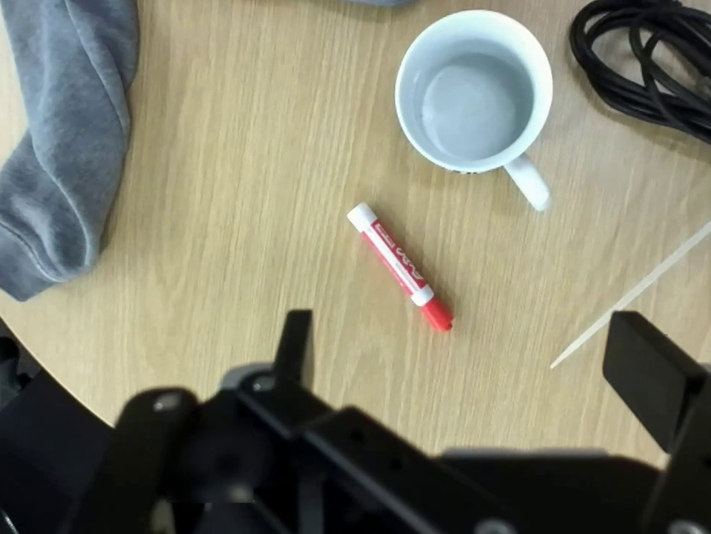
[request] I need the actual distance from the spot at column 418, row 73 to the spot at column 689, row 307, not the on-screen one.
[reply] About 26.1 cm, straight-line.
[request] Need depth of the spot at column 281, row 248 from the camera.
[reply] Depth: 46.3 cm.
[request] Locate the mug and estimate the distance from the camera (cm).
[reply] column 472, row 93, 40.3 cm
